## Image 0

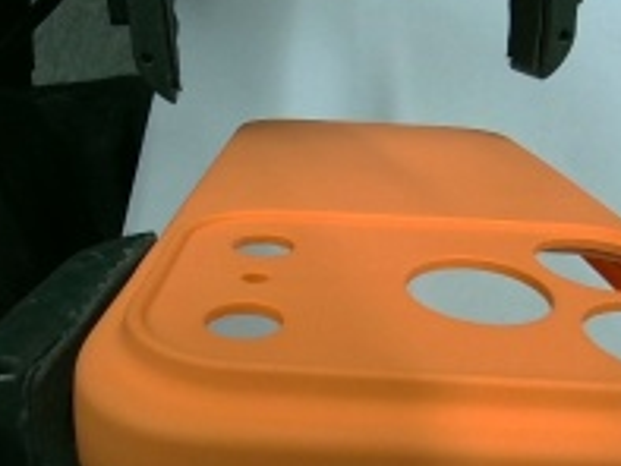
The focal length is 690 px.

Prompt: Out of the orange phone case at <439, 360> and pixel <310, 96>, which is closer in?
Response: orange phone case at <439, 360>

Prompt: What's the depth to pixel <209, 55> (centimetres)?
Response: 30.2

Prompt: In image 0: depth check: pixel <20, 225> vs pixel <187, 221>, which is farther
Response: pixel <20, 225>

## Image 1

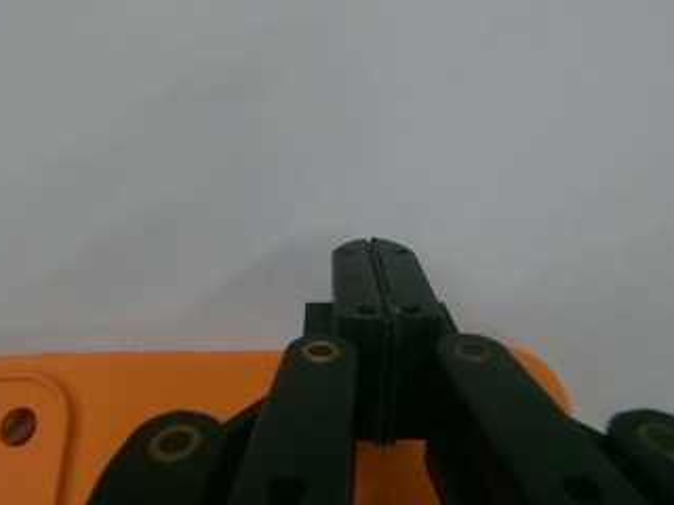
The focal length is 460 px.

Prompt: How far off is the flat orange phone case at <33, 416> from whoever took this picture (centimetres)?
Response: 9.7

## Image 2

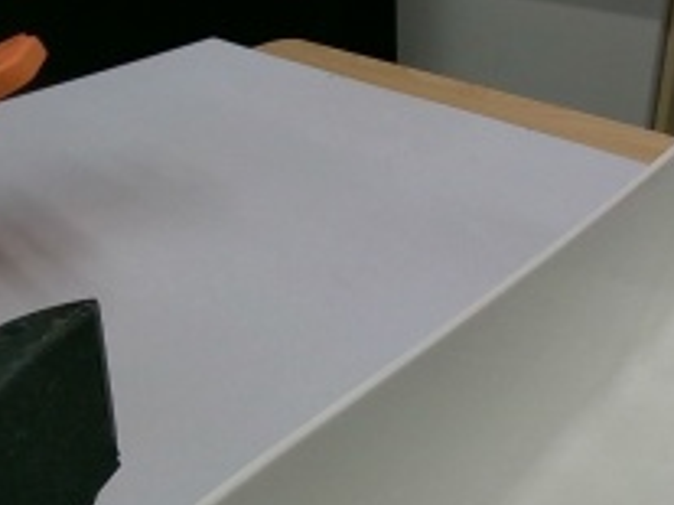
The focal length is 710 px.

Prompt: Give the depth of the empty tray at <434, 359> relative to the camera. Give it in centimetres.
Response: 17.5

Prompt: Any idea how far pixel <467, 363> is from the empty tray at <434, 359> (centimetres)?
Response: 1.7

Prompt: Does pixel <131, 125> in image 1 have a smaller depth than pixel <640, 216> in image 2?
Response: yep

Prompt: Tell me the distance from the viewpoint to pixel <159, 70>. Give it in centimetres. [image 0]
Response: 16.0

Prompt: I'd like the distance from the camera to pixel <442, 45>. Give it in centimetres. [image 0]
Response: 31.9

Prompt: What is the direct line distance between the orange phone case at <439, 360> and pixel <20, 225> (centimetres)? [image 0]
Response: 30.6

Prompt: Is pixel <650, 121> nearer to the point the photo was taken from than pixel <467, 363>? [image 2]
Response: nope

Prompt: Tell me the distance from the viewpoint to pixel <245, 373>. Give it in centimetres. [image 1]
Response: 9.1

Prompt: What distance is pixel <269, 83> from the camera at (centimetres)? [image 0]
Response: 29.6

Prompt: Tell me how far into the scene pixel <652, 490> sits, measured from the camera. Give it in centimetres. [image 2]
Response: 23.4

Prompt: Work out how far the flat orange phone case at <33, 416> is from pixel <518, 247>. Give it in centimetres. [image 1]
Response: 12.5

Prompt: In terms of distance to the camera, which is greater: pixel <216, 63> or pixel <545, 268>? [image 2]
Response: pixel <216, 63>

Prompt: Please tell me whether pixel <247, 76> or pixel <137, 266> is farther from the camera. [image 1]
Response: pixel <247, 76>

